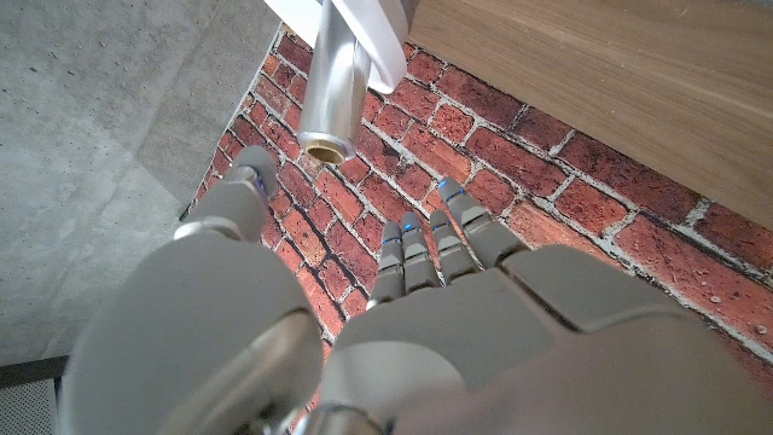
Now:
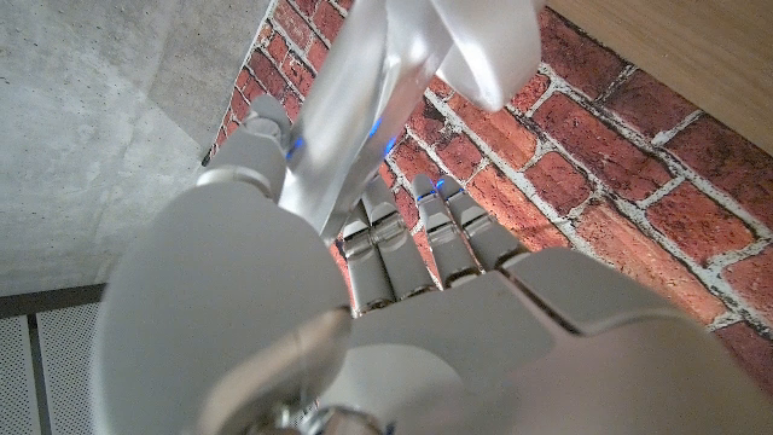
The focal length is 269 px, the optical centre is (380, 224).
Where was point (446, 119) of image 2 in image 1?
[401, 154]
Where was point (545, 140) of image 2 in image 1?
[476, 161]
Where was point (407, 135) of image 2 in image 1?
[371, 171]
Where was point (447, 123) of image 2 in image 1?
[402, 158]
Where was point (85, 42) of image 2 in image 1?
[83, 110]
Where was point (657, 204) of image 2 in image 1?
[561, 197]
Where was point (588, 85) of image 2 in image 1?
[500, 119]
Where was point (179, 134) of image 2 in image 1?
[160, 191]
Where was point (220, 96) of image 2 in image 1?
[202, 156]
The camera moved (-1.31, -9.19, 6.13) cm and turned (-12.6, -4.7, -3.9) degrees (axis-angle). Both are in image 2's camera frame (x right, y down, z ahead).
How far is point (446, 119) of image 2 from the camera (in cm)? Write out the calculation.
Match in image 1: (401, 154)
Lens distortion: small, but non-square pixels can throw off triangulation
Depth by eye ≈ 51.4 cm
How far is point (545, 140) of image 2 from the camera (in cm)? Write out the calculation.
Match in image 1: (476, 161)
Lens distortion: small
With the camera's turn undone = (476, 161) rotated by (12.6, 4.7, 3.9) degrees = (517, 99)
Disparity in y = 99 − 140 = -41 px
Pixels from centre = 99 − 224 = -125 px
Depth = (focal length × move down − pixels from centre × move ahead) ÷ disparity = (269 × (-9.19) − (-125) × 6.13) ÷ (-41) = (-2472.11 − (-766.25)) ÷ (-41) = -1705.86 ÷ (-41) = 41.6 cm
